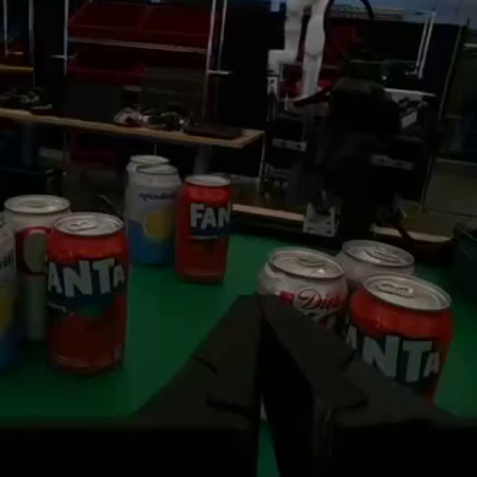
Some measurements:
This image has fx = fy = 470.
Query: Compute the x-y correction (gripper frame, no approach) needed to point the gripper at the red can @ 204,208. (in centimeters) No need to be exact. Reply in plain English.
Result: The alignment correction needed for the red can @ 204,208 in the gripper's own frame is 2 cm to the left and 10 cm down.
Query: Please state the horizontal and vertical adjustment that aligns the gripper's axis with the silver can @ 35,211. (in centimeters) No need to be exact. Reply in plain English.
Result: Aligning the claw with the silver can @ 35,211 in the gripper's frame takes 16 cm to the left and 6 cm down.
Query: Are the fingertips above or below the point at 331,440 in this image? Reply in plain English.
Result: In the image, the fingertips are above the point at 331,440.
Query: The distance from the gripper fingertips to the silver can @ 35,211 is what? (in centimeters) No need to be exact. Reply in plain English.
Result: I'd put it at 32 cm.
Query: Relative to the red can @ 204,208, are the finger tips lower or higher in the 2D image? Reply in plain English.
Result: In the 2D image, the finger tips appear lower than the red can @ 204,208.
